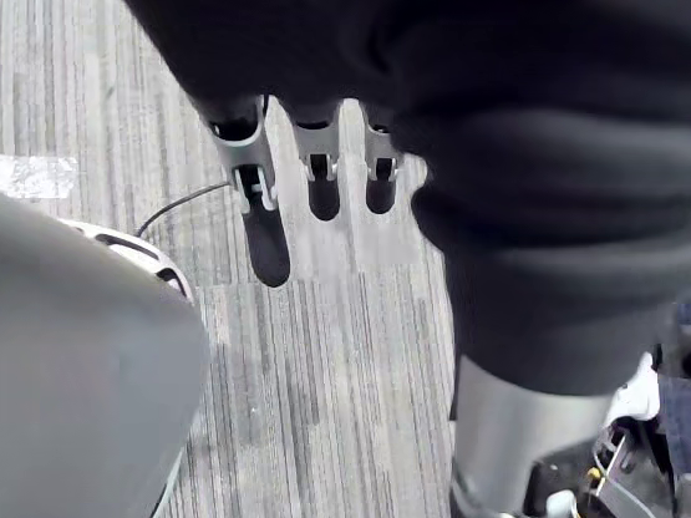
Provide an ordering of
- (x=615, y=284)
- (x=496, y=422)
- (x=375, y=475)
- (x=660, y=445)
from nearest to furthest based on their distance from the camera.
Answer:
(x=615, y=284)
(x=496, y=422)
(x=375, y=475)
(x=660, y=445)

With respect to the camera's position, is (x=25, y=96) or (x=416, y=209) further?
(x=25, y=96)

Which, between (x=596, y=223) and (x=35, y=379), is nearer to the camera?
(x=596, y=223)

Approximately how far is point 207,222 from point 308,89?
1.796ft

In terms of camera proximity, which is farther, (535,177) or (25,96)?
(25,96)

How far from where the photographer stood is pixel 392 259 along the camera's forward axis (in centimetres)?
70.5

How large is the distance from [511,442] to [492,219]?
2.04 inches

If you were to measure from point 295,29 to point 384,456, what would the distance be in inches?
28.64

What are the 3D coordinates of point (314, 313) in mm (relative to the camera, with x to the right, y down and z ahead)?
(-52, 92, 647)

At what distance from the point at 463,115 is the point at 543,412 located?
63mm

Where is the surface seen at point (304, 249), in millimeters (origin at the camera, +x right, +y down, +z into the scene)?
(-69, -16, 646)

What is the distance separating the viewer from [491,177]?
66 millimetres

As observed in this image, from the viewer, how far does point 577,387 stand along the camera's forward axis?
0.075m

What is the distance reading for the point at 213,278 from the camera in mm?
592

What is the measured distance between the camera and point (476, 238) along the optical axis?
7.1 cm

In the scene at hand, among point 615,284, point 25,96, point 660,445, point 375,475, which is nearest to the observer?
point 615,284

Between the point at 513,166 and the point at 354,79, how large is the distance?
0.037 m

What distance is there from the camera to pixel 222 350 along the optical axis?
59.3cm

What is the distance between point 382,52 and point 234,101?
0.047 meters

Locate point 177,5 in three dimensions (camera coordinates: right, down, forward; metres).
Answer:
(-0.032, -0.049, 0.074)

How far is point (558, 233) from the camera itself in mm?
62

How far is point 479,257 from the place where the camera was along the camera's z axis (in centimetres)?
7.1

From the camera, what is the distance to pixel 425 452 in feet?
2.307
